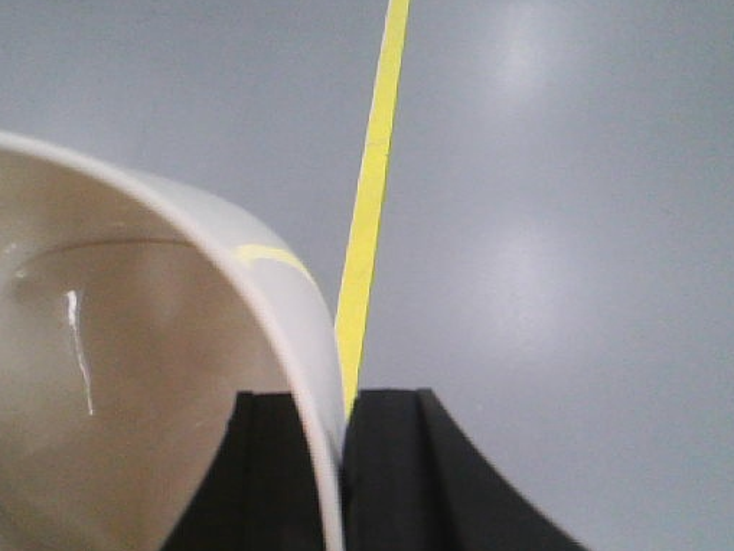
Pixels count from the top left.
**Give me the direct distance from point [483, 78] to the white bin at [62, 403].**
Best guess: 162.9 centimetres.

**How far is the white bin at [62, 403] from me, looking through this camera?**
18.5 centimetres or so.

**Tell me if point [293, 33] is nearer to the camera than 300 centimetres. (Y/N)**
Y.

